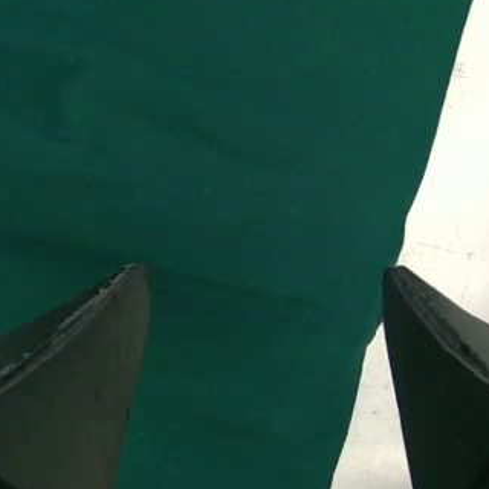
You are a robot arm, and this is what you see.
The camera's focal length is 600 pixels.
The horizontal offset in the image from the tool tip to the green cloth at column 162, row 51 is 6.7 cm to the left.
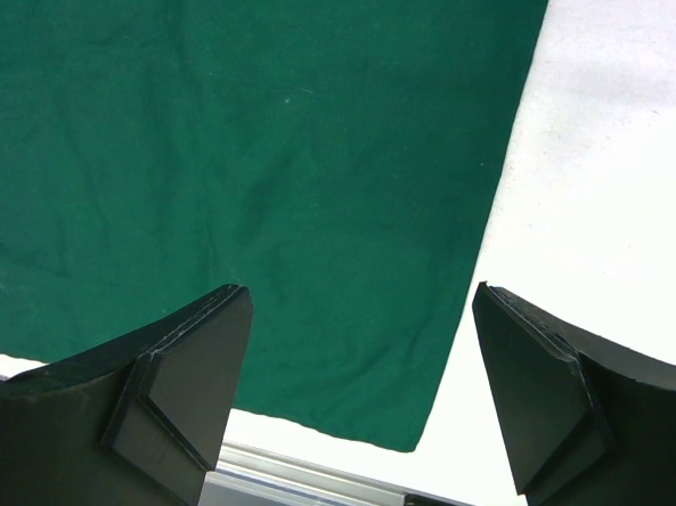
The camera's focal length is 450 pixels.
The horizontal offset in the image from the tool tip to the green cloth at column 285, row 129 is 4.3 cm to the left.
